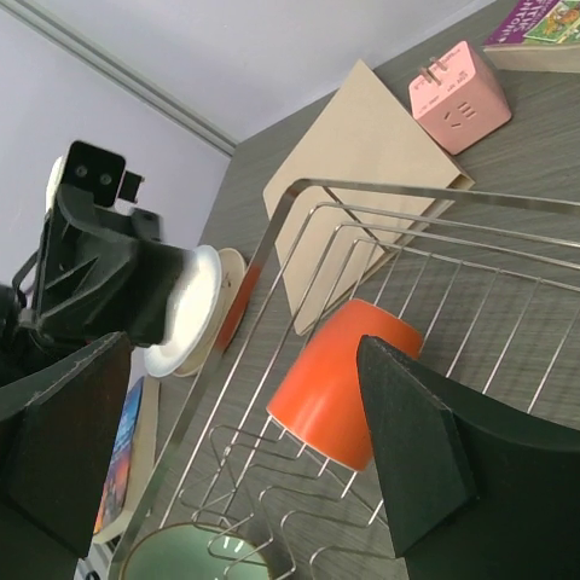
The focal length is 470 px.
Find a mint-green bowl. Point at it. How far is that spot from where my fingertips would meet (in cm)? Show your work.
Where the fingertips would meet: pixel (240, 346), depth ≈ 14.9 cm
Mint-green bowl: pixel (170, 555), depth ≈ 39.9 cm
Ahead = object depth − fingertip depth = 39.9 − 14.9 = 25.0 cm
Right of the fingertips ≈ -6.4 cm
Down from the fingertips ≈ 20.8 cm
Distance = √(ahead² + right² + down²) = √(25.0² + (-6.4)² + 20.8²) = 33.1 cm
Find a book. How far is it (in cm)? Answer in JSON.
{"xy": [546, 35], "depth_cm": 37.3}
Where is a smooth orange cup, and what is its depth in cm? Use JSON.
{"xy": [315, 404], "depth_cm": 31.2}
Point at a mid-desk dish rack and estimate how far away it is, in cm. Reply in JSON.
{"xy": [522, 311], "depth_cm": 33.0}
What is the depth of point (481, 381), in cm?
33.6
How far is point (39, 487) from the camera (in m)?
0.085
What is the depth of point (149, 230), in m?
0.318
